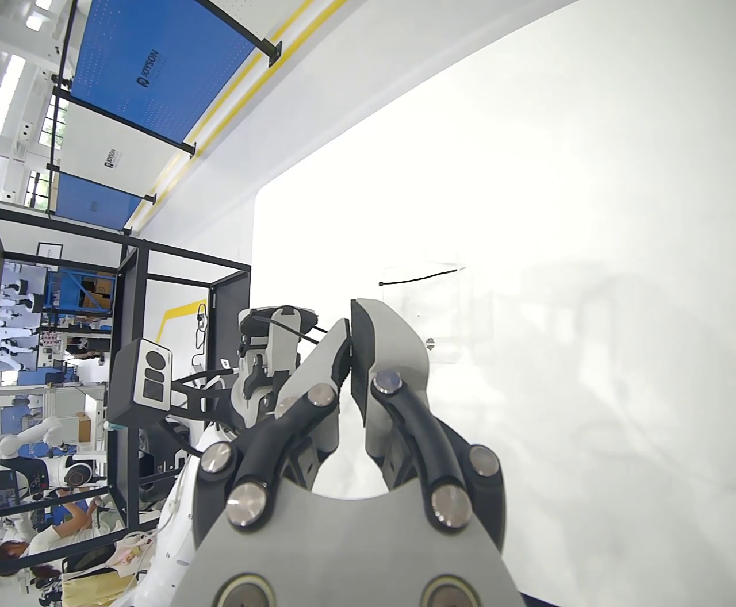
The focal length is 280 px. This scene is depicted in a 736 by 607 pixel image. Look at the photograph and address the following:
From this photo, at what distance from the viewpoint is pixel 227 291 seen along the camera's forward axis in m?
1.18

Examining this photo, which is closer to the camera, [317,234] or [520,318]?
[520,318]

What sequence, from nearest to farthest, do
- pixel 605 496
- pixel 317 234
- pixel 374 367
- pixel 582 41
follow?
pixel 374 367, pixel 605 496, pixel 582 41, pixel 317 234

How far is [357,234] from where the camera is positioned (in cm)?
42.9

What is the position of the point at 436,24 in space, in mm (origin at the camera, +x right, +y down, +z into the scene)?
(371, -1311, 1241)

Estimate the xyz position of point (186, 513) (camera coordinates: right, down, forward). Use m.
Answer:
(-0.201, 0.254, 0.303)

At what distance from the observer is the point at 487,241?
306 mm

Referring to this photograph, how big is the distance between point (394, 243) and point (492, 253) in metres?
0.13

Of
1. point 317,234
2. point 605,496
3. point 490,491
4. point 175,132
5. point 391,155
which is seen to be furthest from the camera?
point 175,132

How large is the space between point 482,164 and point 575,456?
1.034 ft

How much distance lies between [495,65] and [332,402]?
17.38 inches

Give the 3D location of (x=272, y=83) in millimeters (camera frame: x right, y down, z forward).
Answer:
(-699, -1686, 2118)

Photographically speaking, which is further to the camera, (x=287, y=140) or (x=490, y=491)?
(x=287, y=140)

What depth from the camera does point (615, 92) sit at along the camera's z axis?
9.52 inches

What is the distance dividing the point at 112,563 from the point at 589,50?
257.4 centimetres

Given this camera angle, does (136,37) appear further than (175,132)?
No

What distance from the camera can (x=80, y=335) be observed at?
309.3 centimetres

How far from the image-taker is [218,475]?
0.215ft

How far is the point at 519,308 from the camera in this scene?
27.6 centimetres

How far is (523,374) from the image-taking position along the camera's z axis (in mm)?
266

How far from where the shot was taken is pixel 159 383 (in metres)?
0.23

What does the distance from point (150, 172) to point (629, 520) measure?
4308 mm

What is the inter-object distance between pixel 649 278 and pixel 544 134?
7.03 inches
